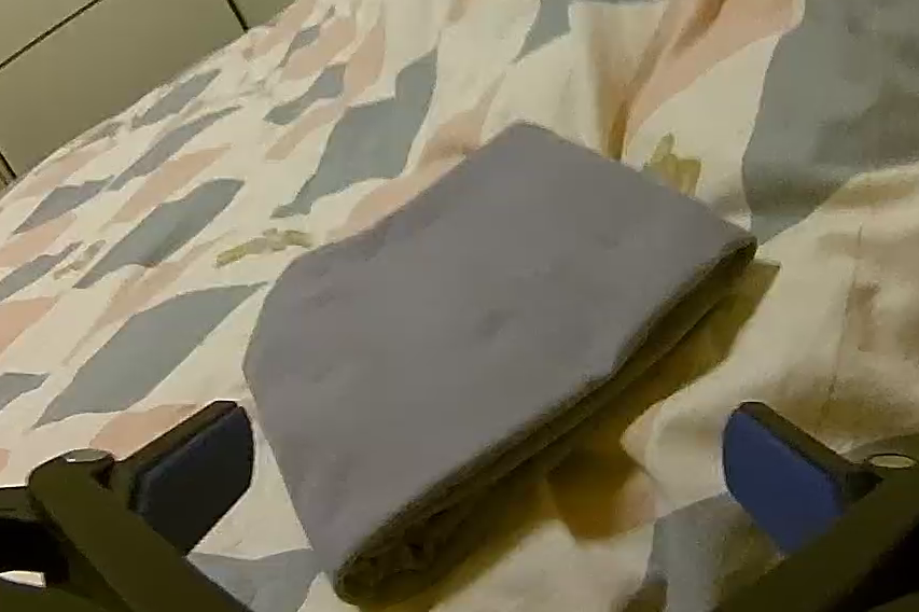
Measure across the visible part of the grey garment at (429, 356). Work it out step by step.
Actual size ≈ 20.7 cm
Opposite edges: (291, 496), (620, 166)
Size in the image = sqrt((620 - 291)^2 + (496 - 166)^2) = 466 px
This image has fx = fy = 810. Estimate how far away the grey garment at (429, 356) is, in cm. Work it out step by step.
Depth = focal length * actual size / size in the image = 810 * 20.7 / 466 = 36.0 cm
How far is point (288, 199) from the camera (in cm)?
69.7
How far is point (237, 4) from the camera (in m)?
2.313
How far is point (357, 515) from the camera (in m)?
0.283
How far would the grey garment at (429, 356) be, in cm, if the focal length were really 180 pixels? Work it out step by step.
Depth = focal length * actual size / size in the image = 180 * 20.7 / 466 = 8.0 cm
